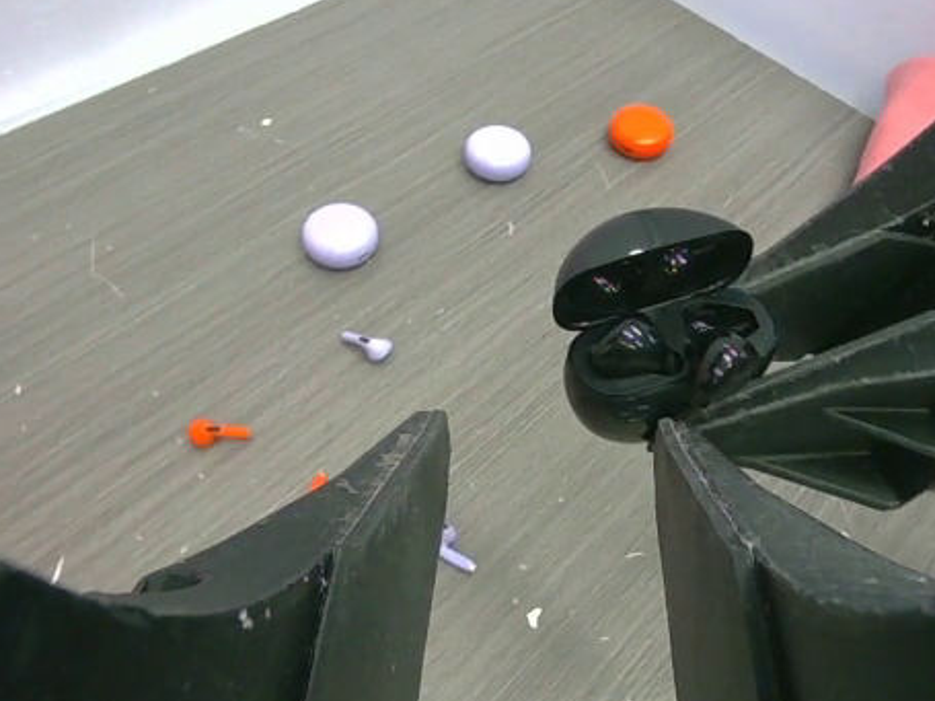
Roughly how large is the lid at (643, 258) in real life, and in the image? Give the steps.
Actual size ≈ 4.2 cm
Opposite edges: (555, 285), (740, 230)
Size in pixels = √((740 − 555)² + (285 − 230)²) = 193 px
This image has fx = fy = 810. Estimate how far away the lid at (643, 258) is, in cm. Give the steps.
Distance = focal length × actual size ÷ size in pixels = 810 × 4.2 ÷ 193 = 17.6 cm
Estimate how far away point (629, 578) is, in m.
0.431
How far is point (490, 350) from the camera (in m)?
0.508
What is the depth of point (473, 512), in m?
0.443
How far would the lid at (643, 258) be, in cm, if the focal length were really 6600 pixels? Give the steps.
Distance = focal length × actual size ÷ size in pixels = 6600 × 4.2 ÷ 193 = 143.6 cm
